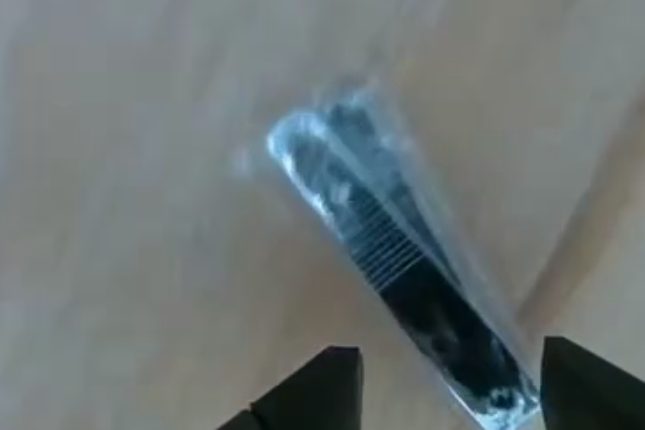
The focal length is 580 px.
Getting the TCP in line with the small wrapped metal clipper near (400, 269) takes 0.4 inches left and 0.6 inches up.
